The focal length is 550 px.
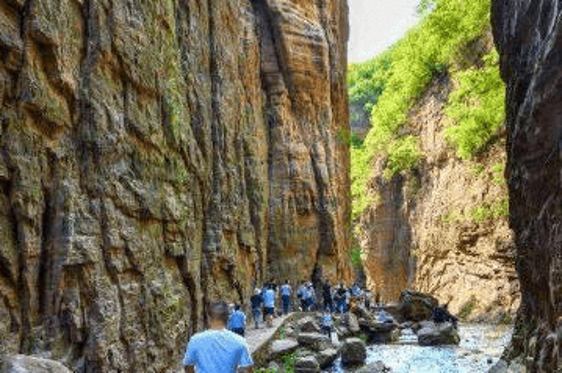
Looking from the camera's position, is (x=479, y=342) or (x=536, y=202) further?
(x=479, y=342)

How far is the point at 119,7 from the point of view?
1457cm

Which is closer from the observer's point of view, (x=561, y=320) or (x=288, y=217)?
(x=561, y=320)

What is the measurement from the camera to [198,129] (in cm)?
2000

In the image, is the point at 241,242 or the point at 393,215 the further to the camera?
the point at 393,215

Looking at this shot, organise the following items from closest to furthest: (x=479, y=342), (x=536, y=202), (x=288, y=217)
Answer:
(x=536, y=202)
(x=479, y=342)
(x=288, y=217)

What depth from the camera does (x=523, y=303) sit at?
11.7 metres

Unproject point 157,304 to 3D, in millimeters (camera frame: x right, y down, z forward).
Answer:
(-3379, 3226, 14544)

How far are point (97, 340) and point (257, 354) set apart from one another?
6072 millimetres

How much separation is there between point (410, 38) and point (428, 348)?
87.9 feet

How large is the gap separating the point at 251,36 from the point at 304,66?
4338mm

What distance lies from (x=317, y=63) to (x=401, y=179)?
1383 cm

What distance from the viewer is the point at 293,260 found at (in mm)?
31408

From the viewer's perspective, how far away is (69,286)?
11493 millimetres

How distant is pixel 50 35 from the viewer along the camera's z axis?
1160 cm

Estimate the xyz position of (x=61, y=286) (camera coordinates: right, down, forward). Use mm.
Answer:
(-4657, 2108, 11249)

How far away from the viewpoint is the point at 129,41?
14766mm

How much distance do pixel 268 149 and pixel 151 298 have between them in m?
18.7

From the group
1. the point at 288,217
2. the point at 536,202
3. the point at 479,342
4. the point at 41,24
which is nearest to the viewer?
the point at 536,202

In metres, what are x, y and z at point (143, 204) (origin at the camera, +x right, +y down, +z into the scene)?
(-3.68, 0.49, 14.44)

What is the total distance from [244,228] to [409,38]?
2539cm

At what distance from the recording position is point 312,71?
33.8m

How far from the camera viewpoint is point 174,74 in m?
17.8
